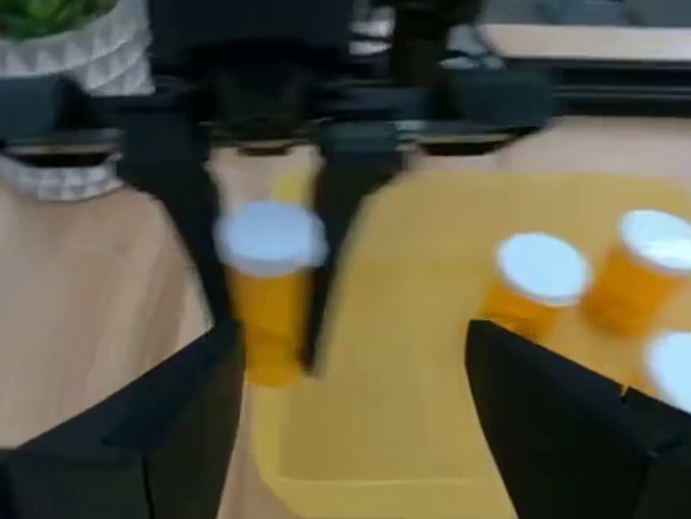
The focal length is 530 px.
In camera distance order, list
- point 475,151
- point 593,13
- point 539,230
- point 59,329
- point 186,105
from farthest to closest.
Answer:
point 593,13 > point 539,230 > point 59,329 > point 475,151 > point 186,105

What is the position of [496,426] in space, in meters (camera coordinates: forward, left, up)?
(0.095, -0.026, -0.029)

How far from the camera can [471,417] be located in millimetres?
292

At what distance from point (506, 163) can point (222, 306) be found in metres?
0.341

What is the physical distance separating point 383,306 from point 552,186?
18.6 cm

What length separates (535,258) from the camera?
28.0cm

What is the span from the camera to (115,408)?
0.066m

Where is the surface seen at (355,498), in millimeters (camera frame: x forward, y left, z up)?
(251, -4, -112)

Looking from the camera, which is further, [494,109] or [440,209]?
[440,209]

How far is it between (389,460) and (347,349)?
0.223 feet

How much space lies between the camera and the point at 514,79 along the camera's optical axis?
15.8 centimetres

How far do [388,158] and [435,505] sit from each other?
18.0cm

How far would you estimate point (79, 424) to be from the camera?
6.2 cm

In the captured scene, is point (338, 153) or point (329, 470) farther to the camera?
point (329, 470)

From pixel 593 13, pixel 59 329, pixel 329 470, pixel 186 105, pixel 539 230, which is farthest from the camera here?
pixel 593 13

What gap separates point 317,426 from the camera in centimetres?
28.1

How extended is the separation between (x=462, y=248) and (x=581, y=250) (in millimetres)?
84

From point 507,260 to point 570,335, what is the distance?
0.291ft

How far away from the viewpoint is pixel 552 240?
0.288 meters

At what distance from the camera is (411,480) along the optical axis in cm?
26.6

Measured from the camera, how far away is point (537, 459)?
8.2cm

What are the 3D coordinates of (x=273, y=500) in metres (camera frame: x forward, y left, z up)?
(0.255, 0.035, -0.116)

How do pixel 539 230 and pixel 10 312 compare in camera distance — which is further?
pixel 539 230
